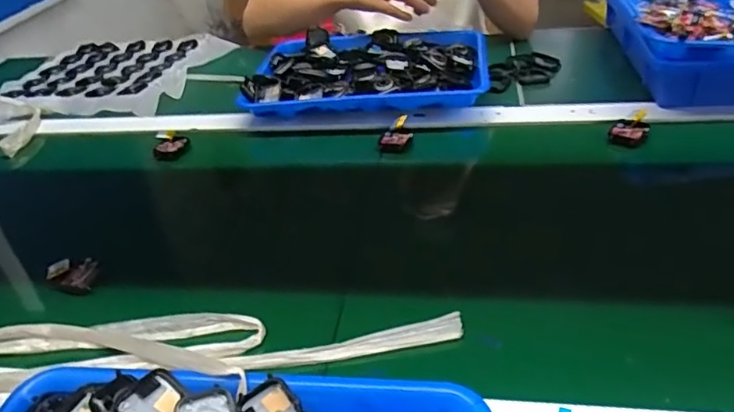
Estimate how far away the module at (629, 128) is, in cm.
63.8
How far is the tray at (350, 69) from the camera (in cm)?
80.8
